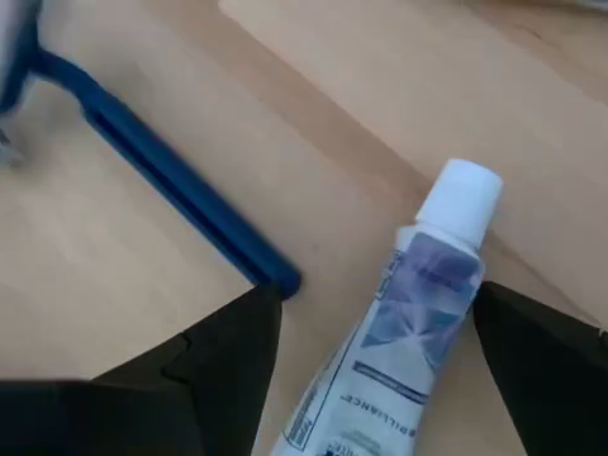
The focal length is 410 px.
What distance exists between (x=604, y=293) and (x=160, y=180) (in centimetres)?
12.7

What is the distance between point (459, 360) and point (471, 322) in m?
0.011

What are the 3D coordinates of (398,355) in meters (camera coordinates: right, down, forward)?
(0.021, 0.028, 0.089)

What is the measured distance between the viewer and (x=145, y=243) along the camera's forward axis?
12.9cm

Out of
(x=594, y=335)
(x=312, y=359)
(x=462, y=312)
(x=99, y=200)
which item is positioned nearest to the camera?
(x=594, y=335)

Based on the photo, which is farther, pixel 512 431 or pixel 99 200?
pixel 99 200

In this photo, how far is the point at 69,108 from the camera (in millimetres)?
140

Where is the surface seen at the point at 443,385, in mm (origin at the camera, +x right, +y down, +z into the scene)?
(37, 42, 105)

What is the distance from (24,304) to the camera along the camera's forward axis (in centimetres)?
13.7

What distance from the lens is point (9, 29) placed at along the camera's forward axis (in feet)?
0.474

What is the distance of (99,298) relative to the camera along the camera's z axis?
131 mm

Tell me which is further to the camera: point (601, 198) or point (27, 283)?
point (27, 283)

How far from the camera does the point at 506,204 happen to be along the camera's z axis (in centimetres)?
10.6

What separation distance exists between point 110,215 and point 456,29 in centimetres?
11.8

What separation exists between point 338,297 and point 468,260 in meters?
0.038

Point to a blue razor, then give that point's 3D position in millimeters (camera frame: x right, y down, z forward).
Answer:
(164, 190), at (-41, -11, 126)

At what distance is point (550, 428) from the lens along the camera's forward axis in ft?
0.231

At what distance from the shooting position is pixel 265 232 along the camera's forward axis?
0.396ft
